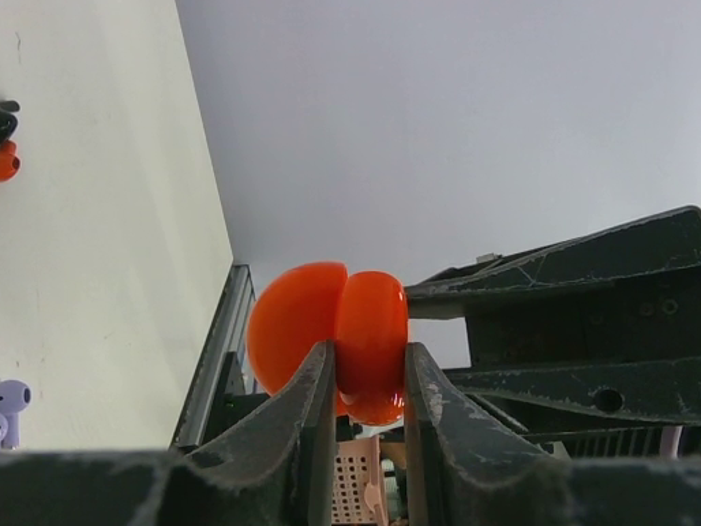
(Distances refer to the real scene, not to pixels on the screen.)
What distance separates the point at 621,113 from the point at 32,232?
0.750 meters

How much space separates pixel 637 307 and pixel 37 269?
0.289 metres

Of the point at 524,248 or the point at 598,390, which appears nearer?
the point at 598,390

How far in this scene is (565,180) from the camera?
789 mm

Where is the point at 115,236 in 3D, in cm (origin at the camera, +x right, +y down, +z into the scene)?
(-16.9, -1.9, 39.2)

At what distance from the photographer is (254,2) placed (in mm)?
680

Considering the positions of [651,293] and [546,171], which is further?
[546,171]

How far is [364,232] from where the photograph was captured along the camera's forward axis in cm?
81.7

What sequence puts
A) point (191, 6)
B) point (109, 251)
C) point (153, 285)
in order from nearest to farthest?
point (109, 251), point (153, 285), point (191, 6)

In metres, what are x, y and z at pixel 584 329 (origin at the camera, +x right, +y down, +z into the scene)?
(0.088, 0.025, 0.194)

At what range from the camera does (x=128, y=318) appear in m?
0.399

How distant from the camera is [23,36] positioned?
1.001 feet

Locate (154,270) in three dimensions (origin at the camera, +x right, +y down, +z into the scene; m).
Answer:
(-0.166, 0.007, 0.461)

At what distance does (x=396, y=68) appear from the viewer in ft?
2.359

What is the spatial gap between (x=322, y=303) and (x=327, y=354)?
1.17 inches

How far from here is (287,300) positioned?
6.09 inches

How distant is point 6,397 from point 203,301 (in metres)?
0.358

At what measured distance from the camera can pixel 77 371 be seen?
1.037 feet

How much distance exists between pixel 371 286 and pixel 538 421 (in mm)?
97

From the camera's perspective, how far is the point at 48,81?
1.068 feet

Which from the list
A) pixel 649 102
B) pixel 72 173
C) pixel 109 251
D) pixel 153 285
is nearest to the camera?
pixel 72 173

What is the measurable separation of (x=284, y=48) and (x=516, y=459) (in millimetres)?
714

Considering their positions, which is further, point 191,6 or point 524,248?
point 524,248
